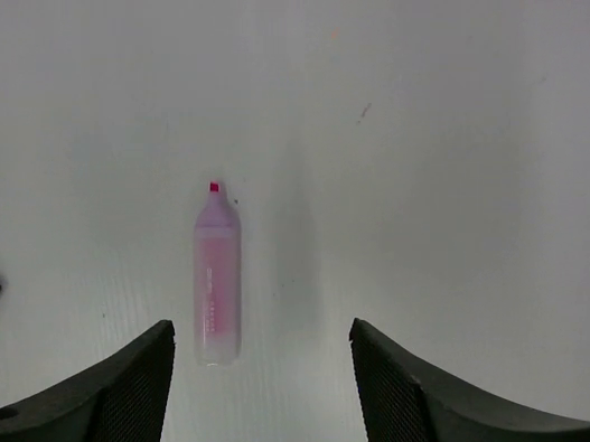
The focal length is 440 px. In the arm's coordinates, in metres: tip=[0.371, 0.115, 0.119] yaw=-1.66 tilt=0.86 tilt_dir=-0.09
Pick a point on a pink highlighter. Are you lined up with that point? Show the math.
Pink highlighter: pixel (217, 274)
Where the gripper would land if lowered straight down: (264, 303)
Gap right in the picture ≈ -0.027 m
Gap up in the picture ≈ 0.018 m
Picture right, in the arm's axes = (cos(yaw), sin(yaw)) = (cos(-1.66), sin(-1.66)) = (-0.089, -0.996)
Picture up, in the arm's axes = (-sin(yaw), cos(yaw)) = (0.996, -0.089)
Move = gap right × picture right + gap up × picture up = -0.027 × (-0.089, -0.996) + 0.018 × (0.996, -0.089) = (0.020, 0.025) m
Goal = tip + move = (0.371, 0.115) + (0.020, 0.025) = (0.391, 0.140) m
Distance to move = √(0.020² + 0.025²) = 0.032 m
Lined up (within 0.02 m)? 0.032 ≥ 0.02, so no
